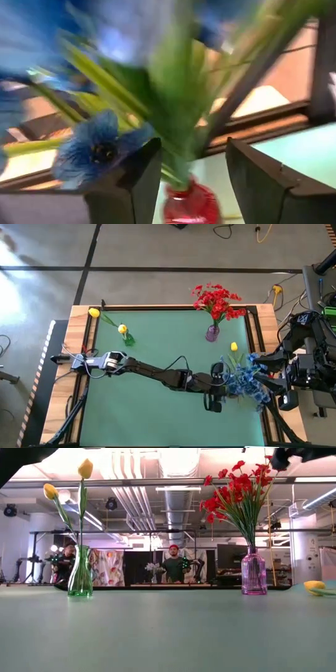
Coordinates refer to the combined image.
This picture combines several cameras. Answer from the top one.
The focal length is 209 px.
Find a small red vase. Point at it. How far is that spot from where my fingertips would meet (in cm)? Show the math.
Where the fingertips would meet: at (194, 146), depth ≈ 11.0 cm
Small red vase: at (189, 204), depth ≈ 17.9 cm
Ahead = object depth − fingertip depth = 17.9 − 11.0 = 6.9 cm
Right of the fingertips ≈ 0.2 cm
Down from the fingertips ≈ 6.3 cm
Total distance = √(ahead² + right² + down²) = √(6.9² + 0.2² + 6.3²) = 9.3 cm
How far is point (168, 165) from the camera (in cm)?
14.6
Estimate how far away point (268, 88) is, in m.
0.487
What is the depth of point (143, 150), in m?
0.088
